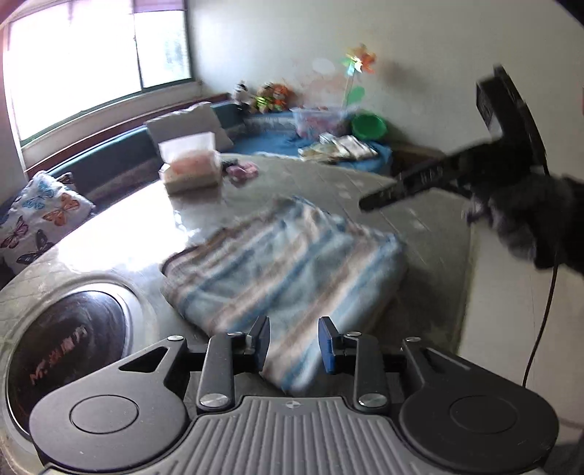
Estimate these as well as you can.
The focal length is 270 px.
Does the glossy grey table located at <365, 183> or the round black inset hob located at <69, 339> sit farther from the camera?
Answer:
glossy grey table
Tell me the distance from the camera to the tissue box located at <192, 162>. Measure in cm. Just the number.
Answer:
50.9
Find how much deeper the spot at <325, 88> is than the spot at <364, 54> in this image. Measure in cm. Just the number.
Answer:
43.8
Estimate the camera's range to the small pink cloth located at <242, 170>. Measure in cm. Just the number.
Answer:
54.6
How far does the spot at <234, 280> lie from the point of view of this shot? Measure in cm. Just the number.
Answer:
26.4
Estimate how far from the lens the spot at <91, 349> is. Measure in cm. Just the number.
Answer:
22.5
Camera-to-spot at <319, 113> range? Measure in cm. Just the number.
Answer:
173.4
